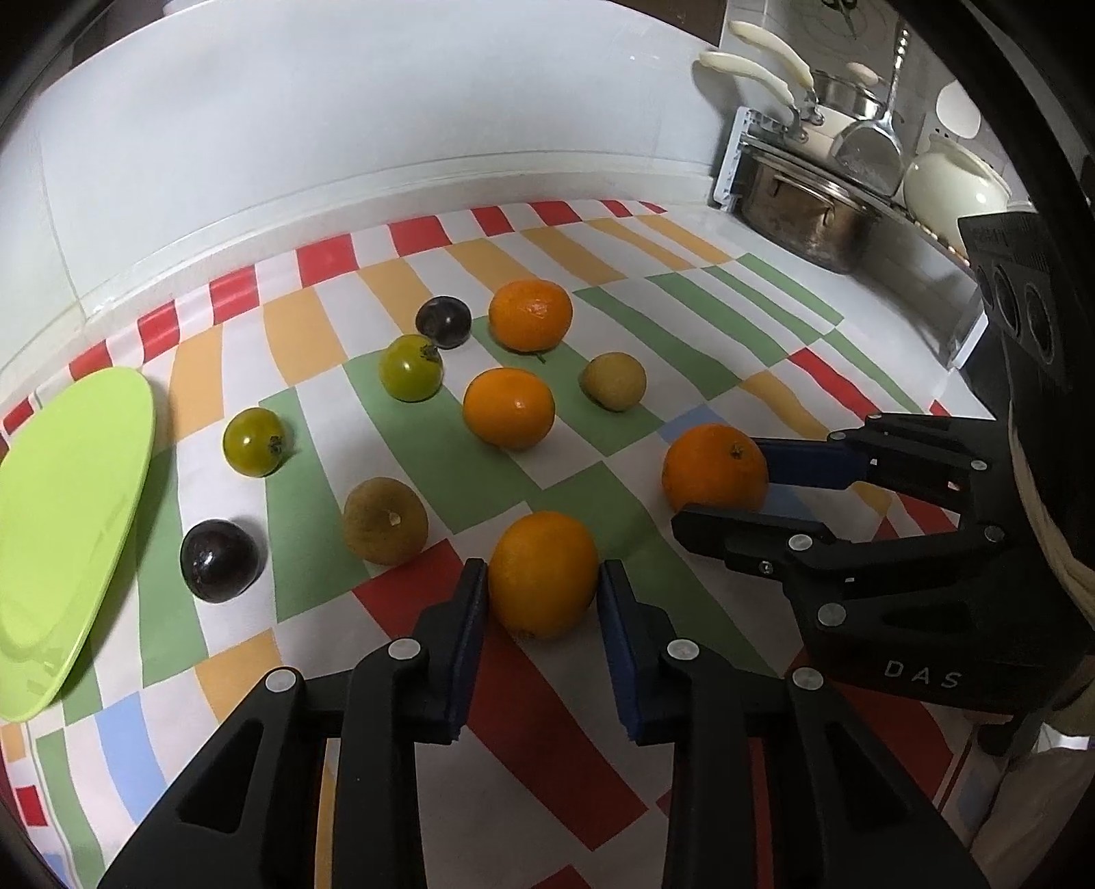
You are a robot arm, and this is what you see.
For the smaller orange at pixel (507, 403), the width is 0.035 metres.
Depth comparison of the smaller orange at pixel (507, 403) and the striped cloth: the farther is the smaller orange.
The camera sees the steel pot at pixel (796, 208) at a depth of 0.368 metres.
